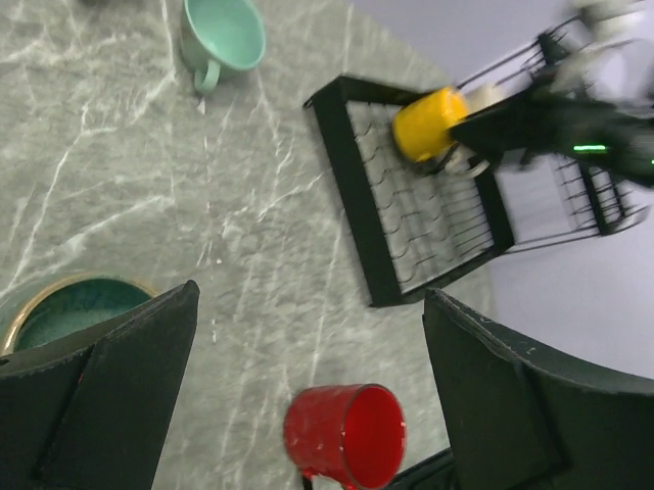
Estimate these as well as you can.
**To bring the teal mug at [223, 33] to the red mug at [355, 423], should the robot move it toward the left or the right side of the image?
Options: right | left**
right

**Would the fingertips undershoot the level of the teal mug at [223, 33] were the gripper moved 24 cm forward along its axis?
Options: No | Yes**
Yes

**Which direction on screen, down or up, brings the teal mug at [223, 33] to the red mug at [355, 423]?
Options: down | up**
down

